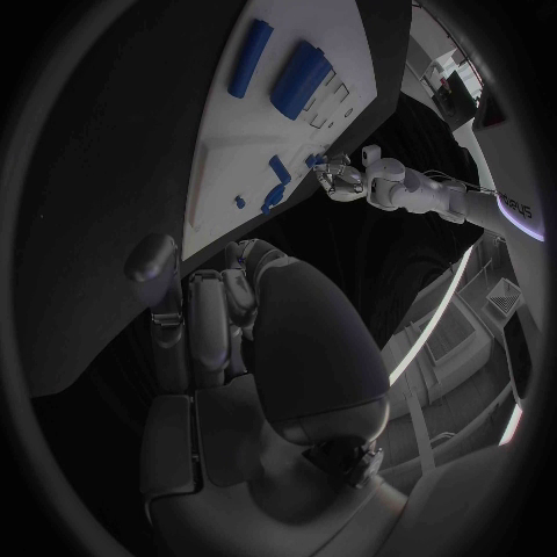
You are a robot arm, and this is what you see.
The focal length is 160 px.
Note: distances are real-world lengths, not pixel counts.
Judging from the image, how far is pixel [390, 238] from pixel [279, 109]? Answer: 41.7 inches
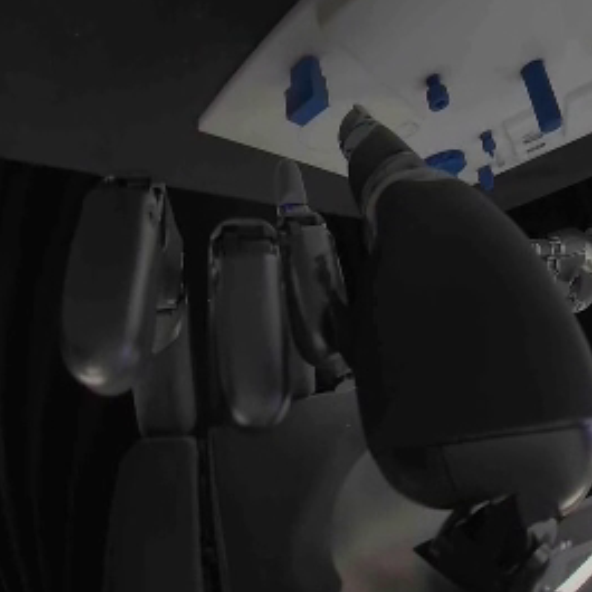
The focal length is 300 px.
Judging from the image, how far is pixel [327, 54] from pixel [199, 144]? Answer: 4.9 inches
